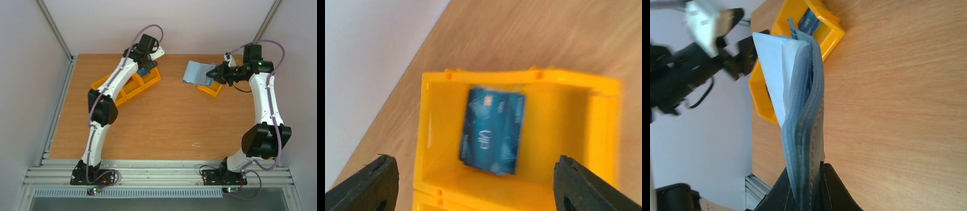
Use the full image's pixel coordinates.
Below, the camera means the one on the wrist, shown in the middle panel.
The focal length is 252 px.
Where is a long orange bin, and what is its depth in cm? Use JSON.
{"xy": [604, 122], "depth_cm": 20.5}
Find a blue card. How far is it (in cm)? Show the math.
Location: (494, 132)
Edges: (485, 171), (498, 91)
Apparent span = √((498 − 485)² + (171 − 91)²) = 81 px
True span ≈ 9.0 cm
Depth = focal length × true span ÷ apparent span = 252 × 9.0 ÷ 81 = 28.0 cm
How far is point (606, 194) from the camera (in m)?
0.066
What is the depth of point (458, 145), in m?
0.295
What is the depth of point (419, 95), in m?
0.365
